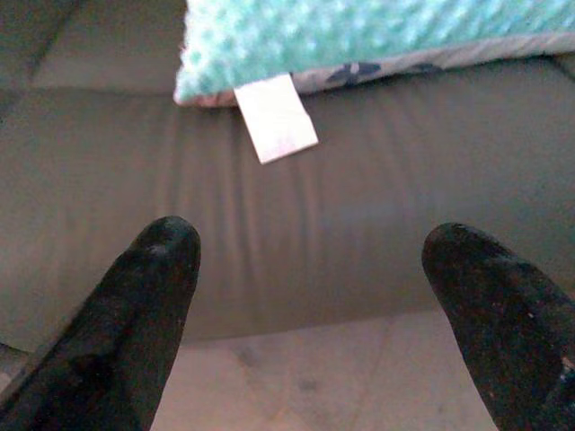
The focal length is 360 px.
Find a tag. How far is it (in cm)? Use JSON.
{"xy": [276, 128], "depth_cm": 28.1}
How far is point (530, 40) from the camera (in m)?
0.305
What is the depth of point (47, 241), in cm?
26.6
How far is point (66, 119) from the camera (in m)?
0.334
